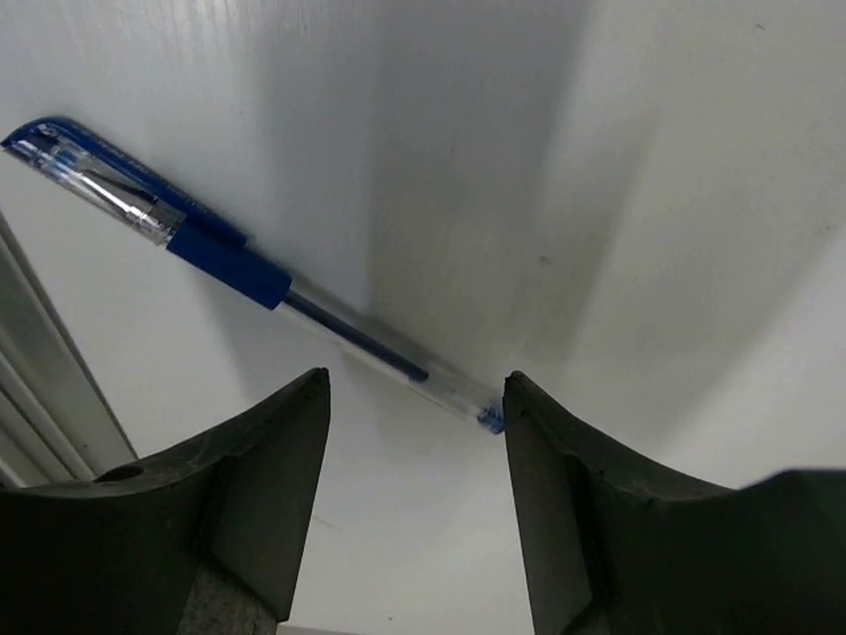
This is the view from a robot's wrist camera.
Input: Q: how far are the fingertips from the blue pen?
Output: About 4 inches.
